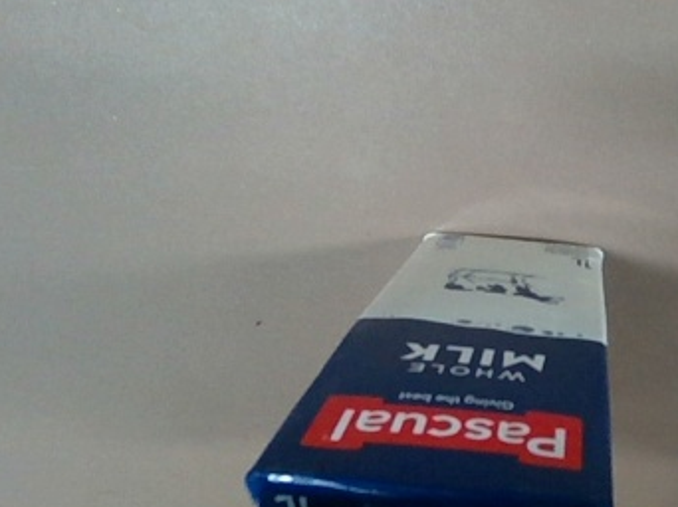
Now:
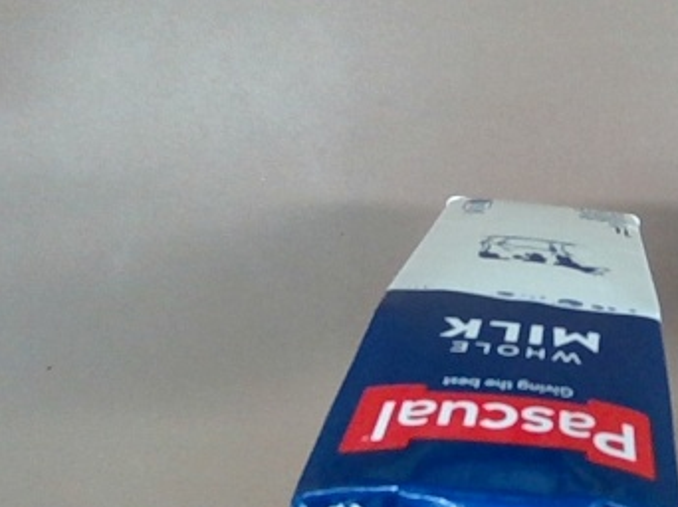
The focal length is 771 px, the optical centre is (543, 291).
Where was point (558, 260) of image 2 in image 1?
moved
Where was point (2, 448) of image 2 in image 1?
[197, 428]
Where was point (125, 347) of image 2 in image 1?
[369, 293]
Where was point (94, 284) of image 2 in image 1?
[325, 201]
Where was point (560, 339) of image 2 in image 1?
moved
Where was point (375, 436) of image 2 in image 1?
moved
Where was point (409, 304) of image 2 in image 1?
moved
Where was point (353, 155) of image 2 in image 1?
out of view
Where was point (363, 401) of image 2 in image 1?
moved
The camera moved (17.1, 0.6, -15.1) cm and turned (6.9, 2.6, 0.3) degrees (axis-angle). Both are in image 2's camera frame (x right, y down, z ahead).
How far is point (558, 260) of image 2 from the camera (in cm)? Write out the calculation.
Same point in image 1: it moved, so can't triangulate
Estimated depth ~ 21.9 cm
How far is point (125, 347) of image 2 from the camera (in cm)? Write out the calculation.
Same point in image 1: (369, 293)
Lens distortion: small
Corrected for the turn = (369, 293) rotated by (-6.9, -2.6, -0.3) degrees = (331, 388)
Parallax in x = 331 - 125 = 206 px
Pixels from centre = 331 - 543 = -212 px
Depth = (focal length * move right - pixels from centre * move ahead) / parallax = (771 * 17.1 - (-212) * (-15.1)) / 206 = (13184.1 - 3201.2) / 206 = 9982.9 / 206 = 48.5 cm
